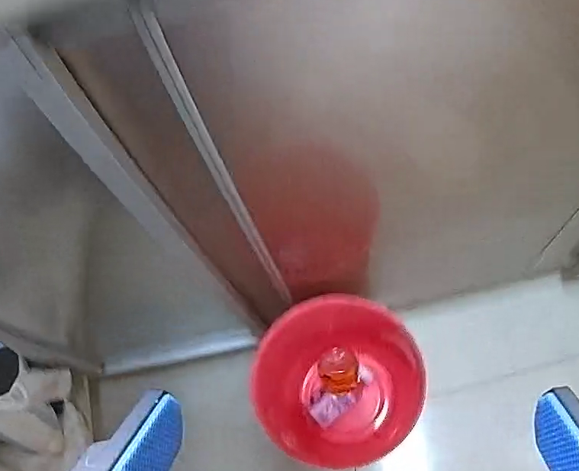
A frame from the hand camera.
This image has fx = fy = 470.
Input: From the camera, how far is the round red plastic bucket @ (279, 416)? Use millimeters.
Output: Roughly 599 millimeters
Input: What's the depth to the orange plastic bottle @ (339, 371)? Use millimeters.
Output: Roughly 673 millimeters
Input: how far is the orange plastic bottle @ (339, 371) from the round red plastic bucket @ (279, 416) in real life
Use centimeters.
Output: Roughly 12.5 centimeters
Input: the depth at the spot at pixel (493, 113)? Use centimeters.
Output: Roughly 29.7 centimeters
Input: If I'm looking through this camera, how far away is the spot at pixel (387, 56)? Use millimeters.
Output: Roughly 235 millimeters
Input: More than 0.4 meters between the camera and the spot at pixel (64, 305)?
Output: Yep
